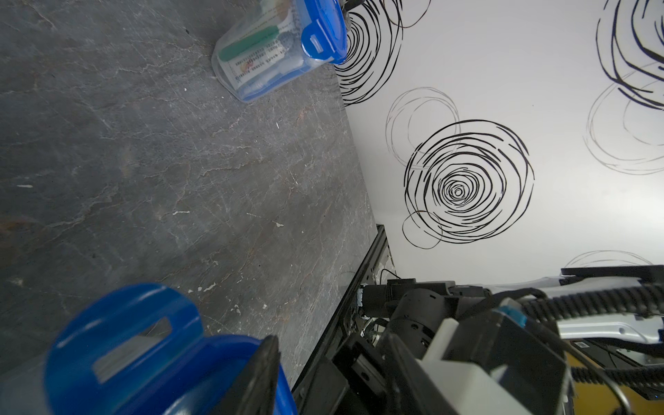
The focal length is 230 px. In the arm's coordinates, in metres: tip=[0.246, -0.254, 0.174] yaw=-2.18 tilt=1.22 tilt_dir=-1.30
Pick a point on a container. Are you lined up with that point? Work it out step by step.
Container: at (289, 36)
Where the gripper would land if lowered straight down: (136, 321)
Gap right in the picture ≈ 0.030 m
Gap up in the picture ≈ 0.247 m
Picture right, in the arm's axes = (cos(yaw), sin(yaw)) = (cos(-2.18), sin(-2.18)) = (-0.572, -0.820)
Picture up, in the arm's axes = (-sin(yaw), cos(yaw)) = (0.820, -0.572)
Move = gap right * picture right + gap up * picture up = 0.030 * (-0.572, -0.820) + 0.247 * (0.820, -0.572) = (0.185, -0.166) m
New position = tip + move = (0.246, -0.254) + (0.185, -0.166) = (0.431, -0.420) m
Length of the move = sqrt(0.185^2 + (-0.166)^2) = 0.249 m
Lined up (within 0.02 m)? 0.249 >= 0.02, so no
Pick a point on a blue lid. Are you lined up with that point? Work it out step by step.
Blue lid: at (323, 35)
Where the gripper would land if lowered straight down: (136, 321)
Gap right in the picture ≈ 0.041 m
Gap up in the picture ≈ 0.236 m
Picture right, in the arm's axes = (cos(yaw), sin(yaw)) = (cos(-2.18), sin(-2.18)) = (-0.572, -0.820)
Picture up, in the arm's axes = (-sin(yaw), cos(yaw)) = (0.820, -0.572)
Move = gap right * picture right + gap up * picture up = 0.041 * (-0.572, -0.820) + 0.236 * (0.820, -0.572) = (0.170, -0.169) m
New position = tip + move = (0.246, -0.254) + (0.170, -0.169) = (0.416, -0.423) m
Length of the move = sqrt(0.170^2 + (-0.169)^2) = 0.240 m
Lined up (within 0.02 m)? 0.240 >= 0.02, so no
